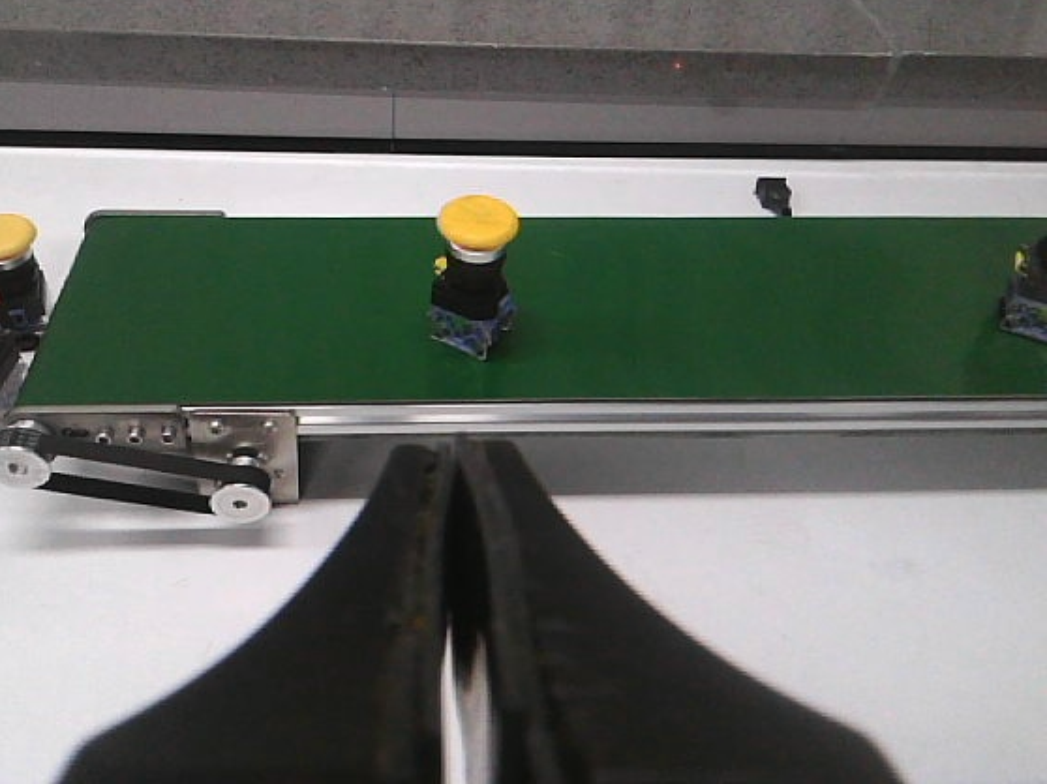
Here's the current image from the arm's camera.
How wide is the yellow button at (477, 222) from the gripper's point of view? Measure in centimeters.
3.7 cm
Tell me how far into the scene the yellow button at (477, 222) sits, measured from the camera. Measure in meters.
0.424 m
